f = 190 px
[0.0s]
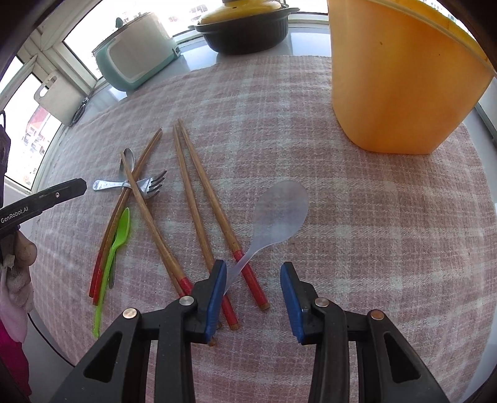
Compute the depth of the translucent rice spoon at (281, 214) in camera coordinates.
5.6 in.
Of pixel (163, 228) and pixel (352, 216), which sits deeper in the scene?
Pixel (163, 228).
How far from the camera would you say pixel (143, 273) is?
6.0 in.
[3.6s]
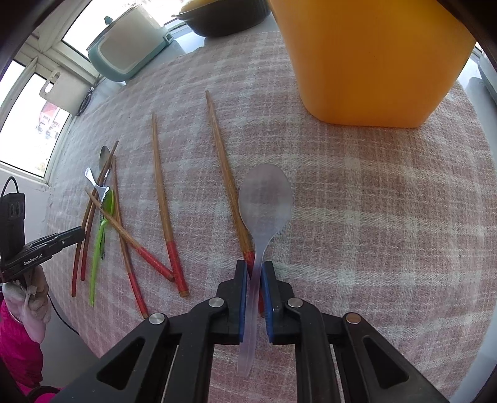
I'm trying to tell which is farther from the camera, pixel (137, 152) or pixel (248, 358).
Pixel (137, 152).
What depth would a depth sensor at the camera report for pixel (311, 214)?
4.9 in.
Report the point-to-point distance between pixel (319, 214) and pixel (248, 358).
4.7 in.
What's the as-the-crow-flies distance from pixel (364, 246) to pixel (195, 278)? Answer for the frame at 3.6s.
5.0 in.
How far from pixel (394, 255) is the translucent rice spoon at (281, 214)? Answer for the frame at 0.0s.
3.8 in.
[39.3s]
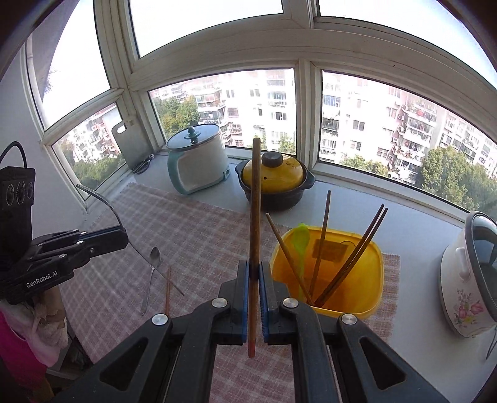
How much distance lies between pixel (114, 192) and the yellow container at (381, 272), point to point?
34.9 in.
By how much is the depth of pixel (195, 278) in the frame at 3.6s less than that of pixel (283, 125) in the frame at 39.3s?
15.0 in.
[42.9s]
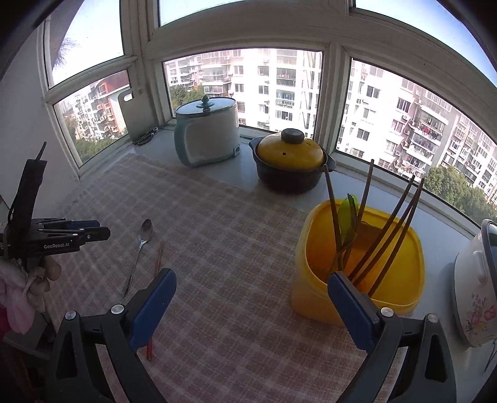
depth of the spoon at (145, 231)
13.9 in.
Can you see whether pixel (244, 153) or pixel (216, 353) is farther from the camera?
Pixel (244, 153).
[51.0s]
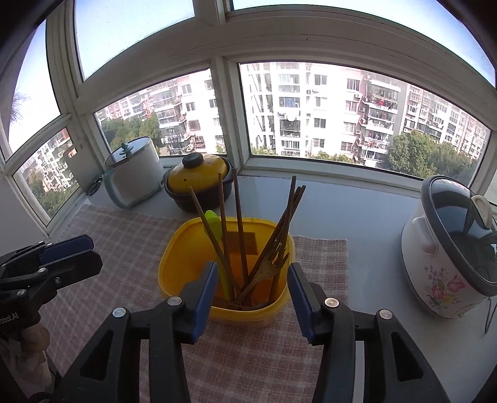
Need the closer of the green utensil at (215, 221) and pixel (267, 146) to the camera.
The green utensil at (215, 221).
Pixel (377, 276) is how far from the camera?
11.2 in.
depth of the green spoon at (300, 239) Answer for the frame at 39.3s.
10.0 in.
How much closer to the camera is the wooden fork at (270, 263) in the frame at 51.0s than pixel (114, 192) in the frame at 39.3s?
17.2 in.
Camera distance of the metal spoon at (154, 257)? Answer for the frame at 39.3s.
16.3 in.
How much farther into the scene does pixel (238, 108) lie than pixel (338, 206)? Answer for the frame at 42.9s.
14.7 in.
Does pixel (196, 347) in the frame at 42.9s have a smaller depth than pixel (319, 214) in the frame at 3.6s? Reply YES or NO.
NO.
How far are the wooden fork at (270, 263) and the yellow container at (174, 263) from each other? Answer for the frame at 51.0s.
4.6 in.
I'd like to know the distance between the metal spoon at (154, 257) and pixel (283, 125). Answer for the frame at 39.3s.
20.0 in.
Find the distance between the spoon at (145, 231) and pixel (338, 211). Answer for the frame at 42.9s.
13.9 in.
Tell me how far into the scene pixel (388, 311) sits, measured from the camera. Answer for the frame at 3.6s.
3.6 in.
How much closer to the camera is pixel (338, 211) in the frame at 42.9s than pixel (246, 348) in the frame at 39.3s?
2.6 in.
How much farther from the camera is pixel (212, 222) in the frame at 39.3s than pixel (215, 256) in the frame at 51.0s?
7.6 in.
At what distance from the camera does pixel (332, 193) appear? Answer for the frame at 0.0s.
5.5 in.
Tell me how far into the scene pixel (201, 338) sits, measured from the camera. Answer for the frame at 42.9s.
8.8 in.
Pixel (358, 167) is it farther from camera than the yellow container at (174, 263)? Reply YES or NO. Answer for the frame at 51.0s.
YES.
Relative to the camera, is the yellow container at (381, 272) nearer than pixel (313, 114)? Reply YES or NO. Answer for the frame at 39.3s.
YES.
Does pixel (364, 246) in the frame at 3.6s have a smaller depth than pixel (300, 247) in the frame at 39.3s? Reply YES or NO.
YES.
